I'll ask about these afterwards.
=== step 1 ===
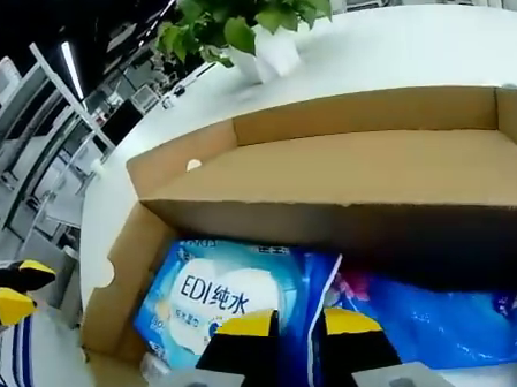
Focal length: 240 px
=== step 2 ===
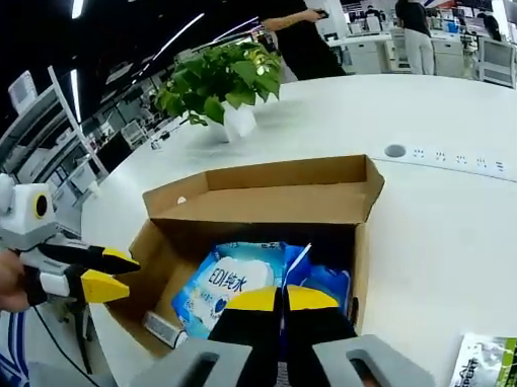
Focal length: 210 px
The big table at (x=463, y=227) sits 0.168 m from the camera.
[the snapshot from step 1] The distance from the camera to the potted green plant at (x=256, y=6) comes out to 0.336 m.
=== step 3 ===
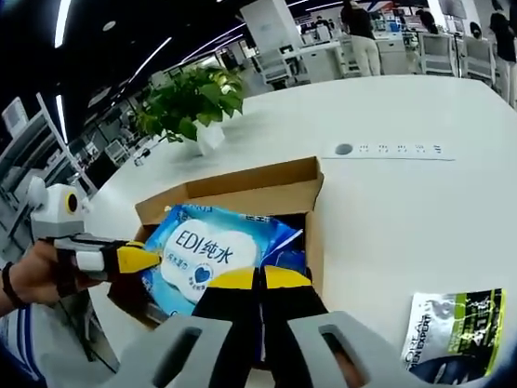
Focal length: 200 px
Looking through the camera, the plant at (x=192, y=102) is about 0.508 m away.
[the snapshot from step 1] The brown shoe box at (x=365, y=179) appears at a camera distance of 0.100 m.
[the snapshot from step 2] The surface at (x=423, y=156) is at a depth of 0.280 m.
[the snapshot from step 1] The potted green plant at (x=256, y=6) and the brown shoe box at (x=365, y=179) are 0.406 m apart.
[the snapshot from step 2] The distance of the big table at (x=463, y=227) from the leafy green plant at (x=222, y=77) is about 0.578 m.
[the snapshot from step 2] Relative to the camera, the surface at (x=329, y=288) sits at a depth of 0.154 m.
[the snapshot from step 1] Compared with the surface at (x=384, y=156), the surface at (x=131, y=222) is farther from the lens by 0.072 m.
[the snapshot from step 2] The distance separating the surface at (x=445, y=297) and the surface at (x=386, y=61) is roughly 3.346 m.
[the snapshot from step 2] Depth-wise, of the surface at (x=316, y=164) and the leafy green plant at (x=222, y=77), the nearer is the surface at (x=316, y=164).
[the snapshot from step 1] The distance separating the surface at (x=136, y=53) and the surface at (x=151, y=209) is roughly 6.714 m.
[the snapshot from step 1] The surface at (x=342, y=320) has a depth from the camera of 0.084 m.
